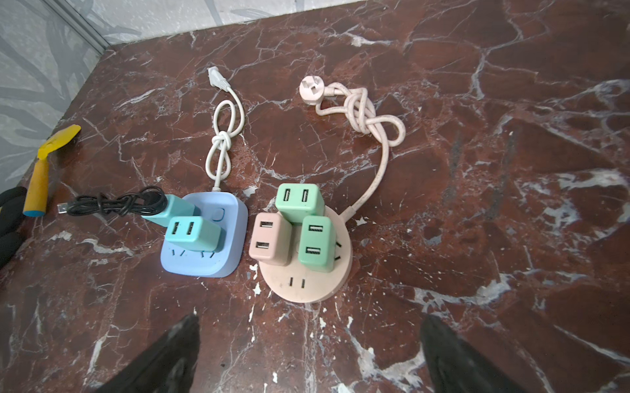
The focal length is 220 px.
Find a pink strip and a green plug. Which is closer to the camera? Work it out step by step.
Pink strip: at (299, 289), depth ~ 21.9 cm
Green plug: at (315, 243), depth ~ 18.6 cm
Depths: 18.6 < 21.9
Answer: green plug
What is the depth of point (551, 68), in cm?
27.1
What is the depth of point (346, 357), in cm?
21.4
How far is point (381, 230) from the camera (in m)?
0.249
